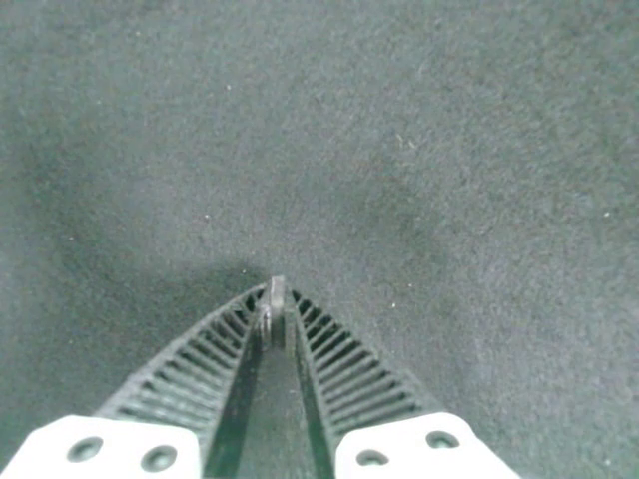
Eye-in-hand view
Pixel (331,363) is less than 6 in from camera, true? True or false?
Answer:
True
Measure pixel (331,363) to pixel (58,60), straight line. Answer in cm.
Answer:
Approx. 15.4 cm
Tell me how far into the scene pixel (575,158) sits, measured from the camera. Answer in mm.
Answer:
Approx. 143 mm
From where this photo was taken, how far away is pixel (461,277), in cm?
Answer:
Approx. 14.7 cm
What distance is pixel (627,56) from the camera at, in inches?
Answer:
Approx. 5.4 in
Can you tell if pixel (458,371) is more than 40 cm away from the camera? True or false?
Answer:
False
